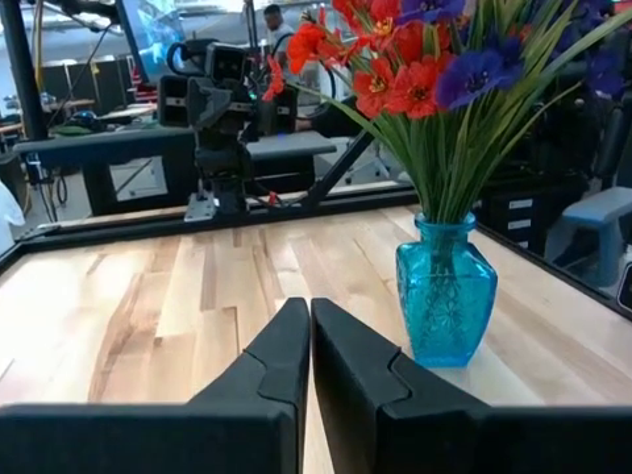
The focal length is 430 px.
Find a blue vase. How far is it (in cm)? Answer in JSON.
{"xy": [445, 290], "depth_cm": 33.2}
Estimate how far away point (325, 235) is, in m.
0.67
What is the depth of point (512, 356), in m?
0.36
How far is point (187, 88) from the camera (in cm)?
52.6
